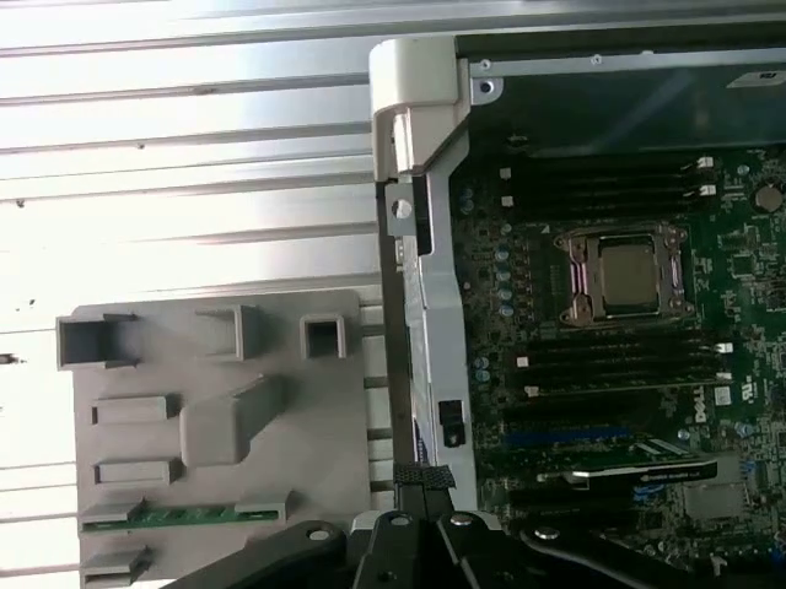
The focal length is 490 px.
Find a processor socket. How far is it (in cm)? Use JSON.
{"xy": [623, 277], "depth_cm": 35.6}
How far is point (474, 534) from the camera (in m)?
0.11
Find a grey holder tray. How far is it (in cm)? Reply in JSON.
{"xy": [330, 453], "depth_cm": 36.4}
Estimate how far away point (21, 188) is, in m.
0.37
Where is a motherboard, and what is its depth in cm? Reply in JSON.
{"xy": [737, 307], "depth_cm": 36.4}
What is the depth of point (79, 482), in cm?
35.8
